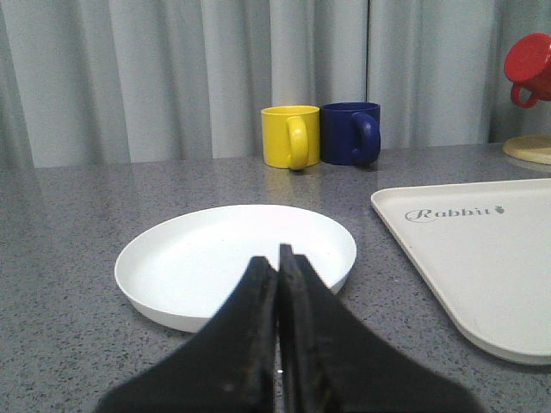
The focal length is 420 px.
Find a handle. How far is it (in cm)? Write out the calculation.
Pixel: (366, 154)
Edge pixels: (365, 112), (366, 164)
Size in the image = sqrt((366 - 365)^2 + (164 - 112)^2) = 52 px
Real size: about 7.2 cm
Depth = focal length * real size / size in the image = 420 * 7.2 / 52 = 58.2 cm
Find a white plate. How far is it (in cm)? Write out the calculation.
Pixel: (181, 268)
Edge pixels: (123, 291), (345, 229)
Size in the image = sqrt((345 - 123)^2 + (291 - 229)^2) = 230 px
Real size: about 18.1 cm
Depth = focal length * real size / size in the image = 420 * 18.1 / 230 = 33.1 cm
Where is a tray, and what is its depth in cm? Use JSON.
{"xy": [475, 238], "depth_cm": 37.0}
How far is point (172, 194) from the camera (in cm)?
54.4
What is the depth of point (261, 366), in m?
0.071
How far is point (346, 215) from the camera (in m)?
0.445
